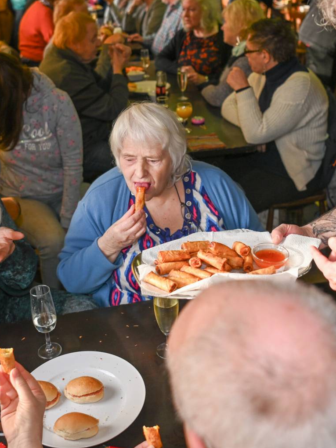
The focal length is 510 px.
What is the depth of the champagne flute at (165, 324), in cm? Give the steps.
Endpoints: (161, 297), (163, 357)
Actual span ≈ 20.9 cm
Apparent span = sqrt((163 - 161)^2 + (357 - 297)^2) = 60 px
Distance = focal length * actual span / apparent span = 510 * 20.9 / 60 = 177.7 cm
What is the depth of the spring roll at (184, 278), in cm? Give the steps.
Endpoints: (169, 272), (196, 282)
Actual span ≈ 10.3 cm
Apparent span = sqrt((196 - 169)^2 + (282 - 272)^2) = 29 px
Distance = focal length * actual span / apparent span = 510 * 10.3 / 29 = 181.1 cm
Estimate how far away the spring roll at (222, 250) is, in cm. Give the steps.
Endpoints: (209, 246), (238, 255)
Actual span ≈ 12.4 cm
Apparent span = sqrt((238 - 209)^2 + (255 - 246)^2) = 30 px
Distance = focal length * actual span / apparent span = 510 * 12.4 / 30 = 210.8 cm
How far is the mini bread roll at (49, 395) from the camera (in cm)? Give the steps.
Endpoints: (40, 380), (49, 409)
Actual span ≈ 9.4 cm
Apparent span = sqrt((49 - 40)^2 + (409 - 380)^2) = 30 px
Distance = focal length * actual span / apparent span = 510 * 9.4 / 30 = 159.8 cm
